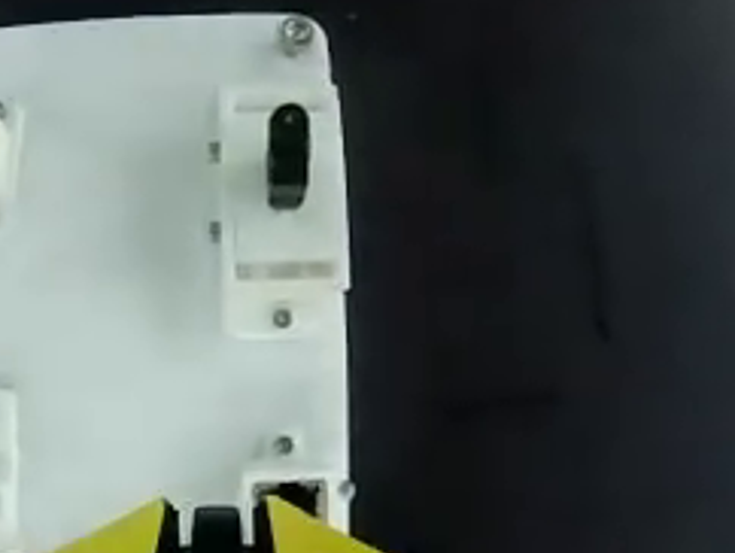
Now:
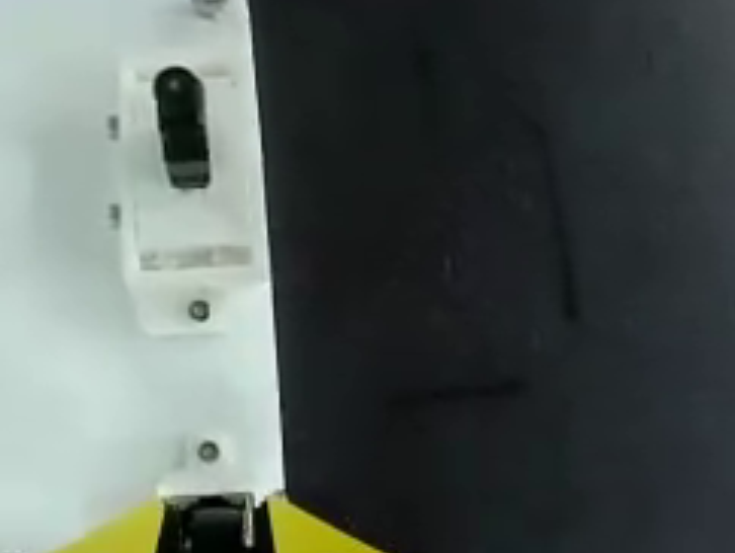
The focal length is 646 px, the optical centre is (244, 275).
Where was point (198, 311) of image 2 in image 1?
[281, 318]
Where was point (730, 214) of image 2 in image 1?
out of view
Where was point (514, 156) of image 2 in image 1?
[558, 190]
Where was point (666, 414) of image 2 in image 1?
[687, 428]
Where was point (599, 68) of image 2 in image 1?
[634, 111]
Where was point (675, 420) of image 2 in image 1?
[695, 434]
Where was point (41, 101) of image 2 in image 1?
[139, 124]
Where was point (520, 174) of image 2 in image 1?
[562, 207]
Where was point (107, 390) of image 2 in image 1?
[195, 388]
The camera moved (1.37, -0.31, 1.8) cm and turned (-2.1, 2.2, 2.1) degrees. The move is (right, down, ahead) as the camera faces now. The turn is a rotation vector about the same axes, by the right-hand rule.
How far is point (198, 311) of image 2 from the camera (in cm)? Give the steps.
Match in image 1: (281, 318)
Lens distortion: small
With the camera's turn undone = (281, 318) rotated by (2.1, -2.2, -2.1) degrees = (257, 293)
Disparity in x = 257 - 198 = 59 px
Pixels from centre = 257 - 244 = 13 px
Depth = (focal length · move right - pixels from centre · move ahead) / disparity = (646 · 1.37 - 13 · 1.8) / 59 = (885.02 - 23.4) / 59 = 861.62 / 59 = 14.6 cm
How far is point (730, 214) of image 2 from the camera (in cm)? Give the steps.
Match in image 1: out of view, so can't triangulate
Depth ≈ 17.2 cm
